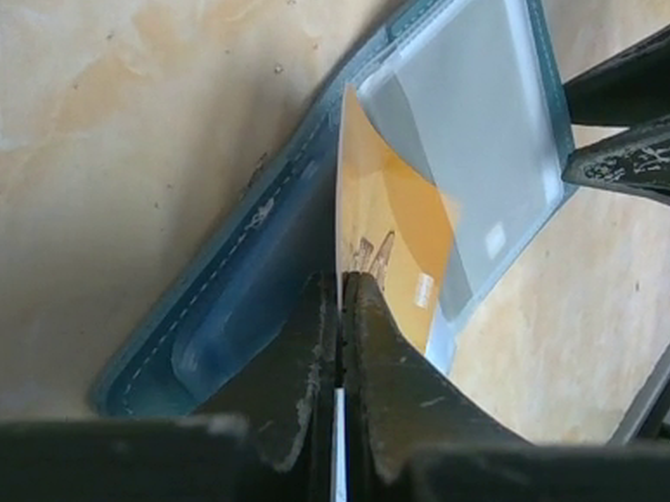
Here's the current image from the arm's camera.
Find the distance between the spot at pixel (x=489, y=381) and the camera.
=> roughly 268 millimeters
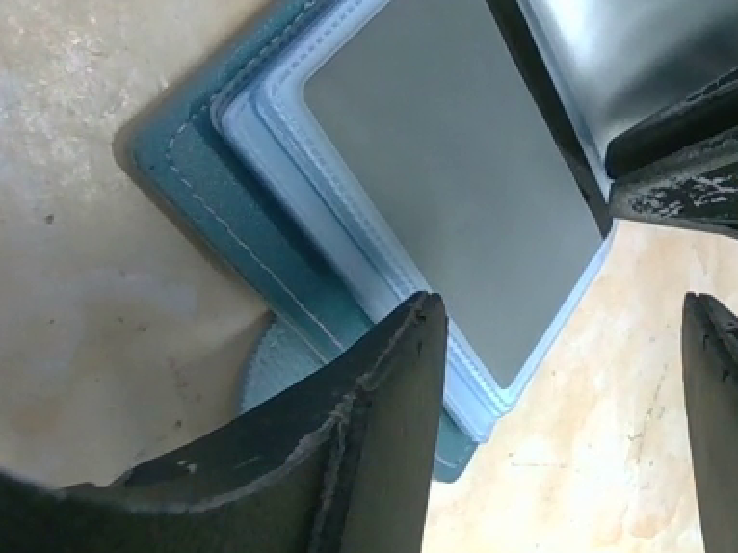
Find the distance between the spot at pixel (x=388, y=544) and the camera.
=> roughly 106 millimeters
